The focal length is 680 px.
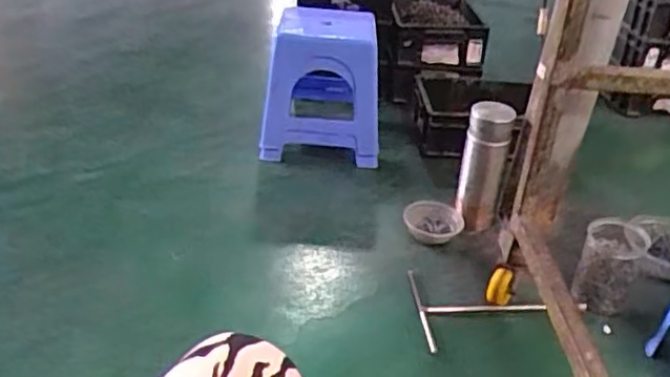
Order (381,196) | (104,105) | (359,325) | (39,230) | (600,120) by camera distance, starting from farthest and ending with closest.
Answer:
(600,120) > (104,105) > (381,196) > (39,230) > (359,325)

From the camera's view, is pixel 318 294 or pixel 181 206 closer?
pixel 318 294

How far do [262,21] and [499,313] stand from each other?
138.3 cm

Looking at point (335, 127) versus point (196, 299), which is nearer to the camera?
point (196, 299)

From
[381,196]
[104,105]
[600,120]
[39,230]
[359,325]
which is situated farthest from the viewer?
[600,120]

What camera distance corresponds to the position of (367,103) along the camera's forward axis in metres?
1.473

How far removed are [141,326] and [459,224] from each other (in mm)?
597

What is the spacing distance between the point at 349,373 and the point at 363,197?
0.480m

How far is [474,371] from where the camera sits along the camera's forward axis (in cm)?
104.0

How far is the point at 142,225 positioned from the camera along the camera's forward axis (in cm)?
127.4

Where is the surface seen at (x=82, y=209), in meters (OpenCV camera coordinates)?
(-0.484, 0.040, 1.326)

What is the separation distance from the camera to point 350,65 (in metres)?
1.431

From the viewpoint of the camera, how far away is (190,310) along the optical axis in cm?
110.7

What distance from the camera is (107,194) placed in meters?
1.360

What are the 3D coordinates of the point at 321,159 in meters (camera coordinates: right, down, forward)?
(-0.028, -0.065, 1.495)

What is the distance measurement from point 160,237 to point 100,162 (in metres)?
0.326

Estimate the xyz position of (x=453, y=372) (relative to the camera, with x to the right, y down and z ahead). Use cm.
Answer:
(18.1, 28.1, 103.9)

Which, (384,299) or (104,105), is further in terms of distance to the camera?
(104,105)

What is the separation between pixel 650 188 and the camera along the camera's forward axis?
1636 mm

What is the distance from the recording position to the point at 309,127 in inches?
58.21

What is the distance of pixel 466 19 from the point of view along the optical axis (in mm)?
1957

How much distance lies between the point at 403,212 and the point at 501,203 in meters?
0.211

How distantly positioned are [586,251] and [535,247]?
0.169 m
